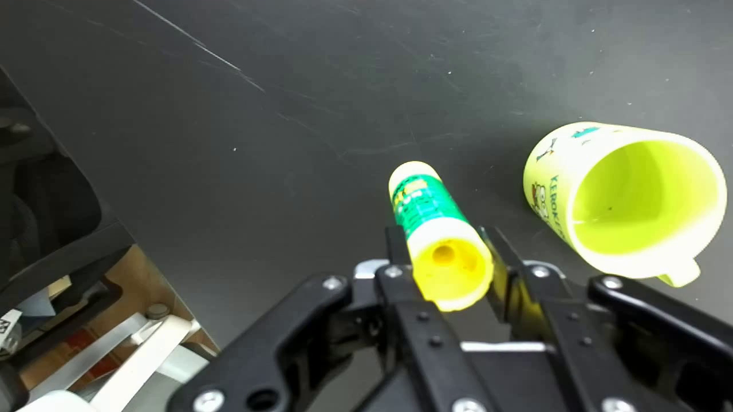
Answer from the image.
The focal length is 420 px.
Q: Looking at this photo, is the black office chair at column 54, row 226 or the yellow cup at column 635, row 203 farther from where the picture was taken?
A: the black office chair
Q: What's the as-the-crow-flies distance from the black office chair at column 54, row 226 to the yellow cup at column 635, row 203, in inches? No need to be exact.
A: roughly 30 in
